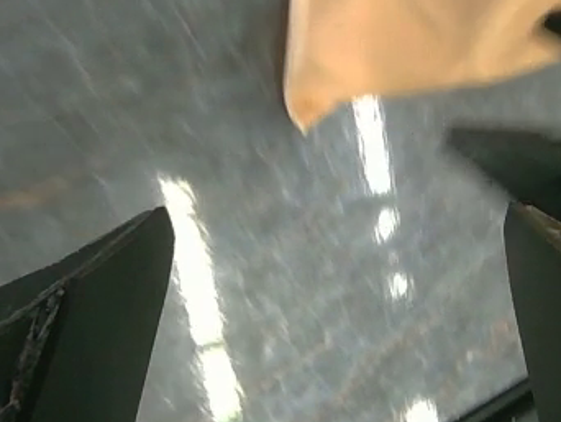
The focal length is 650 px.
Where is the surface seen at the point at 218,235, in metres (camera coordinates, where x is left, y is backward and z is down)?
(0.026, -0.287, 0.010)

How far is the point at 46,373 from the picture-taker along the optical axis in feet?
0.304

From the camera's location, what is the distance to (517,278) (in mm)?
137

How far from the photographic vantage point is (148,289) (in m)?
0.136

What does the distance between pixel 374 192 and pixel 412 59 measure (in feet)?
0.230

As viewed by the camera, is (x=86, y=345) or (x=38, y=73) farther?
(x=38, y=73)

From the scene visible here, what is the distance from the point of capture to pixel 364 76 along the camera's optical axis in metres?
0.291

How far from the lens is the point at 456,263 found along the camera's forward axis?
1.161 feet

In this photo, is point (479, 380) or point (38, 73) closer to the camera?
point (38, 73)

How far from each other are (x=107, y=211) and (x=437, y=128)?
0.173 meters

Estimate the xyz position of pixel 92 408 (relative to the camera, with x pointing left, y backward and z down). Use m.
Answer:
(0.030, -0.109, 0.031)

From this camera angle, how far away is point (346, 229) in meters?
0.317

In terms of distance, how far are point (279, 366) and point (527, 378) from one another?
177mm

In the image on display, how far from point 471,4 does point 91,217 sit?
0.193m

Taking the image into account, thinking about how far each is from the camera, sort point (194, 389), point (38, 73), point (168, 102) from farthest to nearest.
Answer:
point (194, 389) → point (168, 102) → point (38, 73)

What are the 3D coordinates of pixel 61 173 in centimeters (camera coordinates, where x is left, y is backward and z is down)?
(8.3, -25.3, -1.5)

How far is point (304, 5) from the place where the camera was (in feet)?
0.943

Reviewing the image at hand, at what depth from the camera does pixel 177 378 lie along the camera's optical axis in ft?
0.941

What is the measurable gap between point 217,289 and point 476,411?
186 mm

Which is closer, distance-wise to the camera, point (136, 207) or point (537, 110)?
point (136, 207)

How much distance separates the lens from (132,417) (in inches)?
5.10

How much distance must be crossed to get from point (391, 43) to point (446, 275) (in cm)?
13.3

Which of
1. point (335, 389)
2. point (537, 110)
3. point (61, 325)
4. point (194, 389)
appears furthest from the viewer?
point (537, 110)
